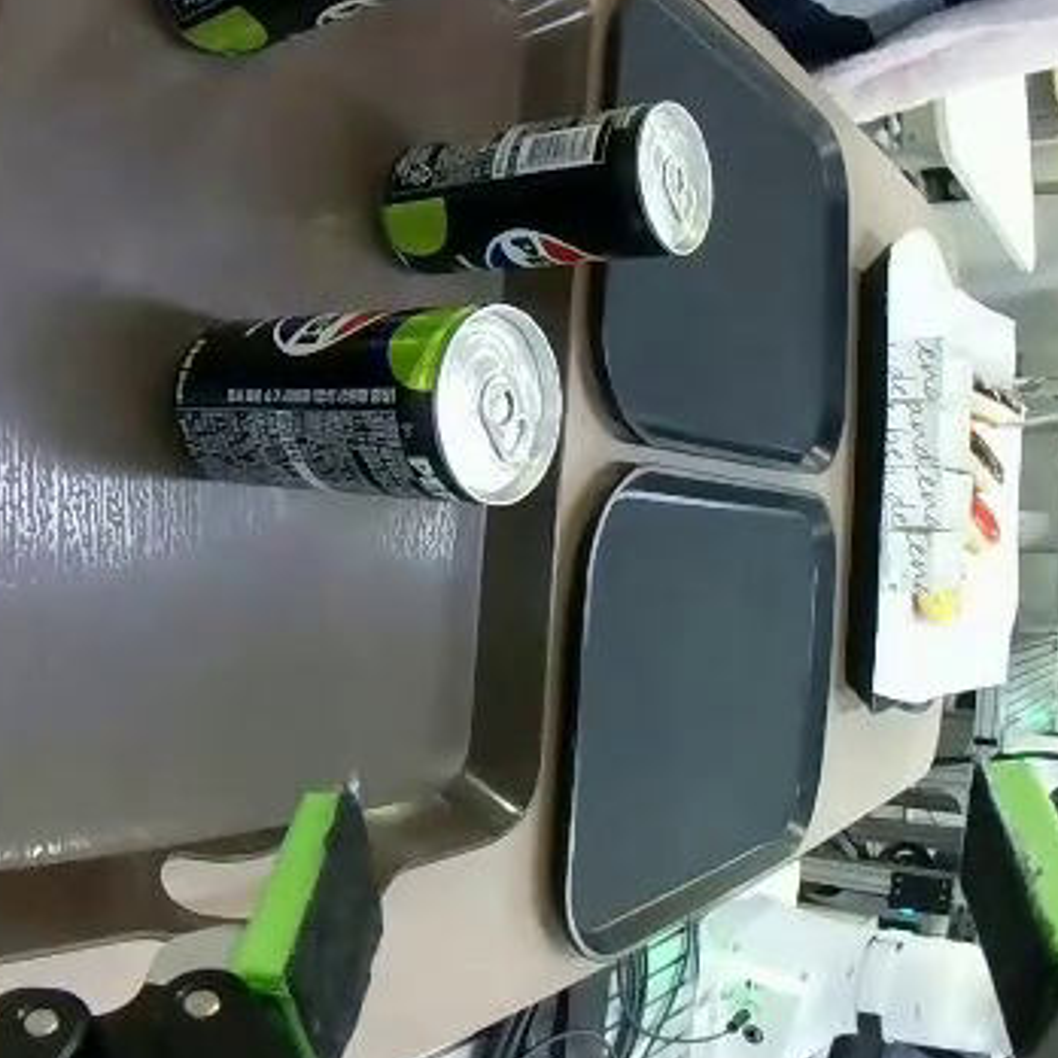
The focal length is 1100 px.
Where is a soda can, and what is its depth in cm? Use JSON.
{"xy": [603, 186], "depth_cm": 34.3}
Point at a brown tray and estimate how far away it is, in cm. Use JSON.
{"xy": [144, 652], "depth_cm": 32.2}
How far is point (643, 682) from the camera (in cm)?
59.0
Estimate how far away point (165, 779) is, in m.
0.330
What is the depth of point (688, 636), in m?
0.634
